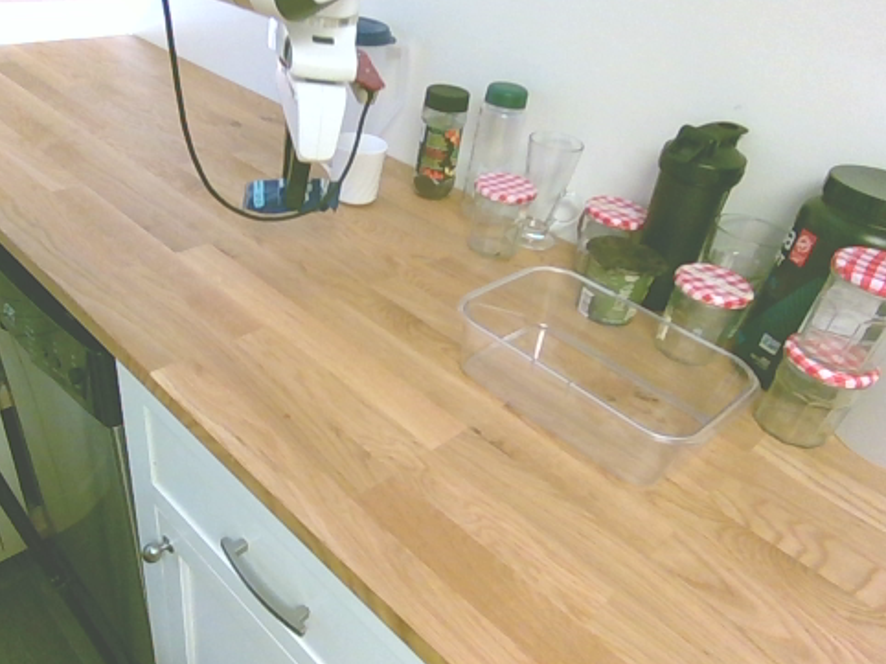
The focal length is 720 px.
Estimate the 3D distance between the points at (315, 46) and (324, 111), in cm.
5.8
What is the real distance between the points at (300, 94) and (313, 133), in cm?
3.8
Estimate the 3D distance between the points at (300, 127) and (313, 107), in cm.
2.3
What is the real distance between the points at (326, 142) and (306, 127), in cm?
2.5
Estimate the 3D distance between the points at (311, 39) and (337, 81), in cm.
4.6
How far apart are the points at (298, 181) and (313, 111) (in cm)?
13.2
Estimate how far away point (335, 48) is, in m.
0.69
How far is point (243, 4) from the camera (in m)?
0.62
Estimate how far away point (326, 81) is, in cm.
68.7
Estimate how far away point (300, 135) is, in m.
0.70
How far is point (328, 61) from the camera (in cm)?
67.6
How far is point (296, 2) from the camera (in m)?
0.60
